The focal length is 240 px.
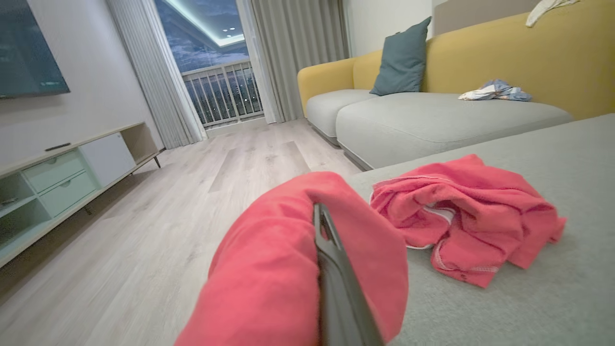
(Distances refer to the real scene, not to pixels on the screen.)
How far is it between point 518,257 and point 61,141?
255.8 centimetres

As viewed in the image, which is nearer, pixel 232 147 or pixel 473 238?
pixel 473 238

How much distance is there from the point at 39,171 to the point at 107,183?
470 mm

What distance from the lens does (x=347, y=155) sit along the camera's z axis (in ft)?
5.709

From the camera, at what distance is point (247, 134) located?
322.9cm

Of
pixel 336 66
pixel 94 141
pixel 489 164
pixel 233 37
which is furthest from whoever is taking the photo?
pixel 233 37

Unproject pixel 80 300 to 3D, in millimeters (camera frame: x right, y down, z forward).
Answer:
(-871, 492, 880)

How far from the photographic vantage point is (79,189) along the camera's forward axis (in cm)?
143.7

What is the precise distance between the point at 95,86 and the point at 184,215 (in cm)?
190.9

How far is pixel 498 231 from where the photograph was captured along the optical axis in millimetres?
243

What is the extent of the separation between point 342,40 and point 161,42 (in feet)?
7.943

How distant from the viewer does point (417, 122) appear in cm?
89.6

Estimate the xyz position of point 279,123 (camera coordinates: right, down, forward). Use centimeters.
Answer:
(-40.7, -74.3, 361.9)

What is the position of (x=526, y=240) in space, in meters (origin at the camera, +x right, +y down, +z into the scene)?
(0.230, 0.071, 0.243)

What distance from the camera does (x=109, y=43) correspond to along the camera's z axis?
2600mm

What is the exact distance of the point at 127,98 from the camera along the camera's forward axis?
8.963ft

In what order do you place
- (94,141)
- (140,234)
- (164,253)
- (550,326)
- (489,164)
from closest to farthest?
(550,326) → (489,164) → (164,253) → (140,234) → (94,141)

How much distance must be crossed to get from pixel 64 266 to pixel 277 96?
3003 mm

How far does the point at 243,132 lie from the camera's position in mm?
3497

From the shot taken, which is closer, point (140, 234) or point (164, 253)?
point (164, 253)

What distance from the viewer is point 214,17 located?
3.241 m

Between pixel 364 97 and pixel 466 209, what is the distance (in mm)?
1640

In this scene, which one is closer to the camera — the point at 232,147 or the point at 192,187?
the point at 192,187
